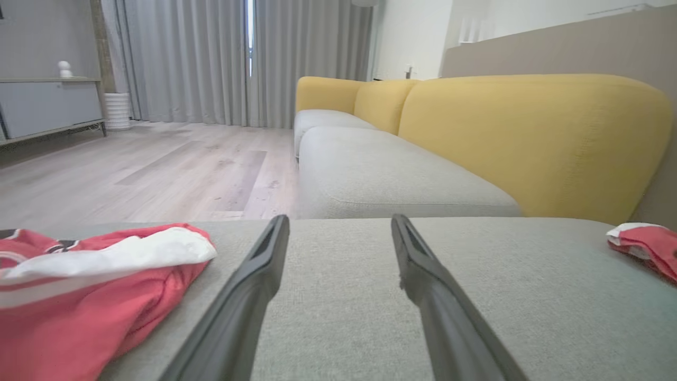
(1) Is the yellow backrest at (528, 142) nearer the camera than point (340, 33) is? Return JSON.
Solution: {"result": true}
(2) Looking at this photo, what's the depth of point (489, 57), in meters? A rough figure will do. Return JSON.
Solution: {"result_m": 1.30}
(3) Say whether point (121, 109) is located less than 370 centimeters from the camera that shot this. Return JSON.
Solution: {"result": true}
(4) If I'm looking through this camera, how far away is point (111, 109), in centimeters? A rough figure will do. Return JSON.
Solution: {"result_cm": 243}
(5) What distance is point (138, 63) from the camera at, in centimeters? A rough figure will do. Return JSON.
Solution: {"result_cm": 296}
